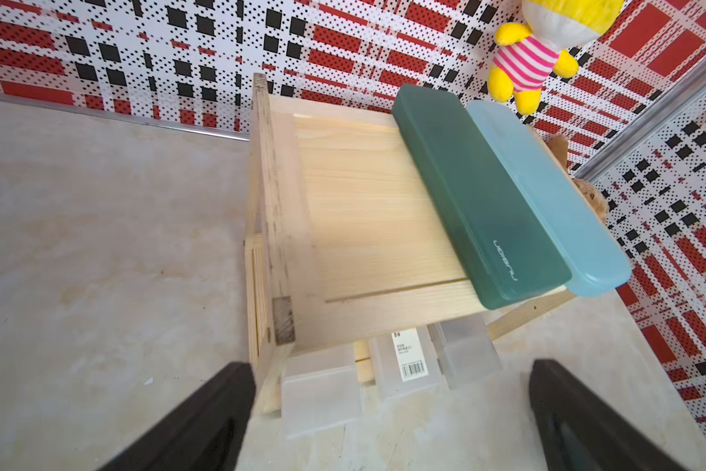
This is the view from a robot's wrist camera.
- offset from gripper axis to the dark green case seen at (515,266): 3.3 inches right, then 1.4 inches down
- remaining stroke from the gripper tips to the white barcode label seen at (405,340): 7.0 inches
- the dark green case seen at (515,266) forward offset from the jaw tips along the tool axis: 3.9 inches
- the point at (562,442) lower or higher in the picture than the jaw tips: lower
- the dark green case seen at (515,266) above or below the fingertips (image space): above
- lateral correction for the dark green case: right
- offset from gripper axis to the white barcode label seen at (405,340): 0.7 inches right, then 7.7 inches down
